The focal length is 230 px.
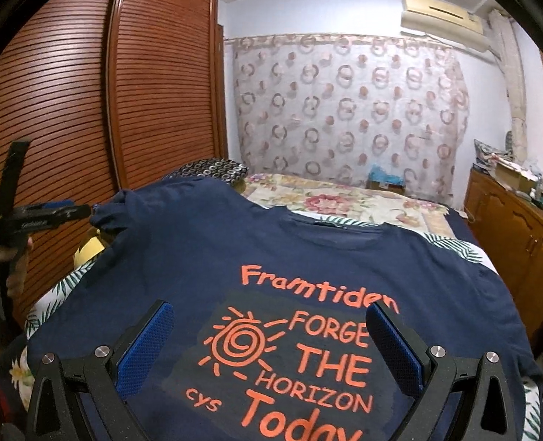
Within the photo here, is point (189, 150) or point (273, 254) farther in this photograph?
point (189, 150)

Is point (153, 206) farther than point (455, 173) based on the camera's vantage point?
No

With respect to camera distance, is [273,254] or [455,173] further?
[455,173]

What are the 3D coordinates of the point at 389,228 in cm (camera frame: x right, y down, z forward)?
(21.1, 1.0, 38.0)

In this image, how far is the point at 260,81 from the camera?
6.429 feet

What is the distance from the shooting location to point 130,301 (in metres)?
0.242

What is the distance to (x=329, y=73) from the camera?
1721mm

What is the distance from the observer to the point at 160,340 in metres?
0.086

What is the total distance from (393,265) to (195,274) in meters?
0.269

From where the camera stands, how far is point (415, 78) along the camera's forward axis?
55.82 inches

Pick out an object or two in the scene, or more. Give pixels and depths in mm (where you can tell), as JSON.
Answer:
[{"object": "bed", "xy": [346, 202], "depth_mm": 1179}, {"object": "navy T-shirt", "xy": [206, 252], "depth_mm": 337}, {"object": "slatted wardrobe doors", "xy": [69, 97]}]

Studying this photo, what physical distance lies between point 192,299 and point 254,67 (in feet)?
7.543

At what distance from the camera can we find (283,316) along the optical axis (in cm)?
22.8

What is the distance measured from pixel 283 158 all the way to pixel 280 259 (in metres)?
2.018

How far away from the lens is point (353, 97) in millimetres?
1741

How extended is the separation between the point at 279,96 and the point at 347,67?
2.280 ft

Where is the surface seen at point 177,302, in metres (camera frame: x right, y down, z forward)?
(-0.111, 0.094, 0.247)

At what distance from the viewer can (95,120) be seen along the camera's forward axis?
0.646 meters
